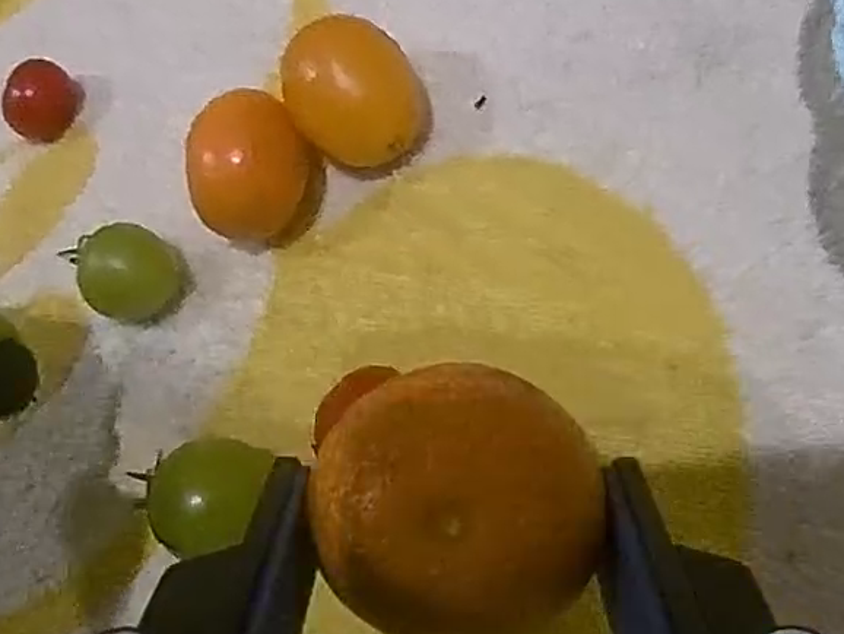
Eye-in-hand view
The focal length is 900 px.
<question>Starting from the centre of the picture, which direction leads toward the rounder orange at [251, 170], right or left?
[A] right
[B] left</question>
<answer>B</answer>
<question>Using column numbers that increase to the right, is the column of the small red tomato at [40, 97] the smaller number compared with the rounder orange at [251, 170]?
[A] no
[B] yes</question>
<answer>B</answer>
